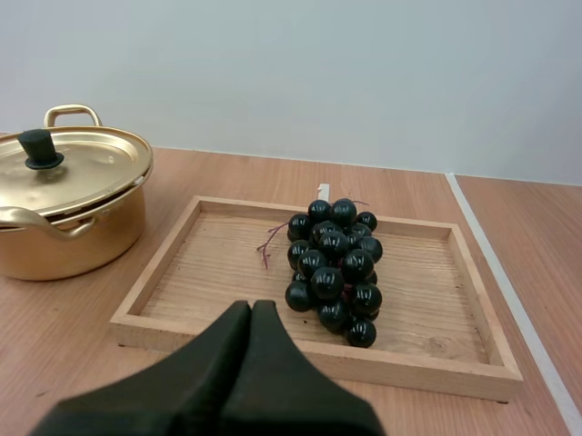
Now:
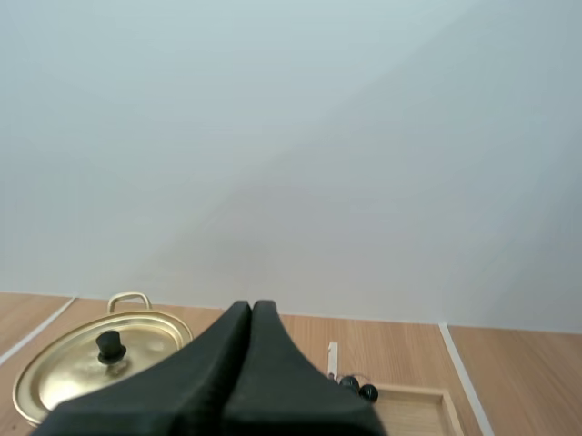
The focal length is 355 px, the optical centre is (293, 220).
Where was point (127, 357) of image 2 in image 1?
[65, 164]
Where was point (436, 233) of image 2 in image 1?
[461, 50]
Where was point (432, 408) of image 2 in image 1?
[436, 242]
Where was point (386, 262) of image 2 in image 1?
[394, 90]
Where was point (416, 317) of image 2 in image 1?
[419, 164]
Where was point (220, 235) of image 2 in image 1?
[189, 48]
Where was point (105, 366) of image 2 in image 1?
[35, 171]
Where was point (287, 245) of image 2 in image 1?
[274, 64]
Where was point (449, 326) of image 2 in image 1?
[457, 176]
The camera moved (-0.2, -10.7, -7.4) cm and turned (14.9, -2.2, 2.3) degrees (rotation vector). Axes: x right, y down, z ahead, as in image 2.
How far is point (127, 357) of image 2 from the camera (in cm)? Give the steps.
Same point in image 1: (65, 164)
Lens distortion: small
Without the rotation = (65, 164) rotated by (-14.9, 2.2, -2.3) degrees = (84, 266)
Parallax in y = 266 - 357 = -91 px
Pixels from centre = 266 - 220 = 46 px
Depth = (focal length * move down - pixels from centre * move ahead) / parallax = (355 * (-10.7) - 46 * (-7.4)) / (-91) = (-3798.5 - (-340.4)) / (-91) = -3458.1 / (-91) = 38.0 cm
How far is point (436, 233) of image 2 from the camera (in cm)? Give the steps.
Same point in image 1: (461, 50)
Lens distortion: small
Without the rotation = (461, 50) rotated by (-14.9, 2.2, -2.3) degrees = (458, 145)
Parallax in y = 145 - 233 = -88 px
Pixels from centre = 145 - 220 = -75 px
Depth = (focal length * move down - pixels from centre * move ahead) / parallax = (355 * (-10.7) - (-75) * (-7.4)) / (-88) = (-3798.5 - 555) / (-88) = -4353.5 / (-88) = 49.5 cm
